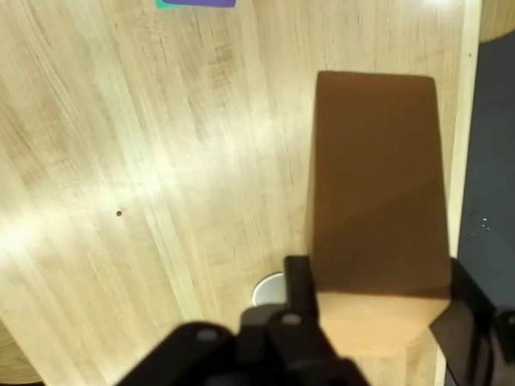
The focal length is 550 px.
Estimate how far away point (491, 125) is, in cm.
176.5
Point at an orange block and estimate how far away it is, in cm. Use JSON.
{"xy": [380, 188], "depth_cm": 16.4}
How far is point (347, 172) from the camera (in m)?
0.166
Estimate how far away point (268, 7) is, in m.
0.508
